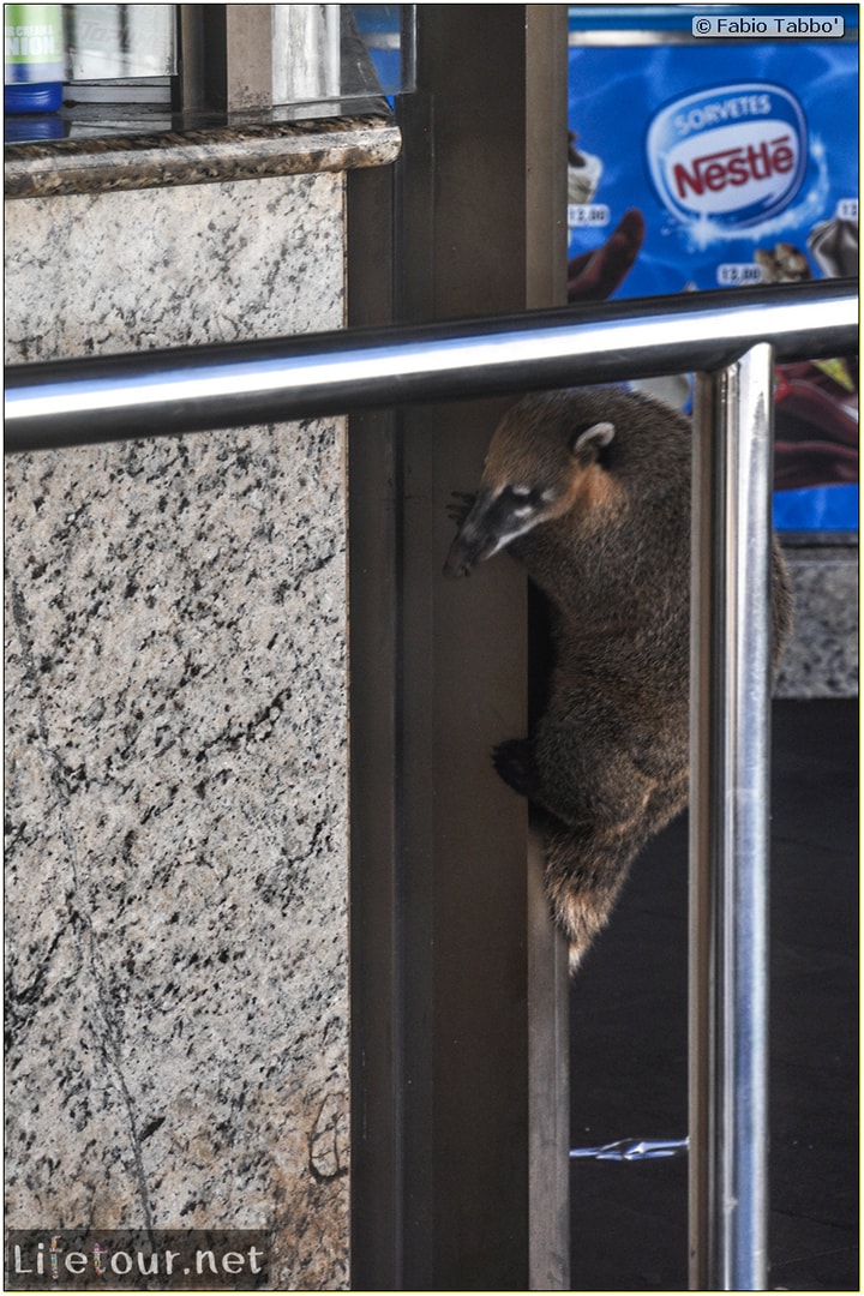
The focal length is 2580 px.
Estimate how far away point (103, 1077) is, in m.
1.797
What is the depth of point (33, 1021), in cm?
176.2
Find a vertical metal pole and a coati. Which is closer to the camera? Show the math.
Vertical metal pole: pixel (730, 823), depth ~ 140.1 cm
Coati: pixel (605, 627), depth ~ 198.2 cm
Comparison: 140.1 < 198.2
Closer to the camera: vertical metal pole
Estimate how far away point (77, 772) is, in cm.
176.7
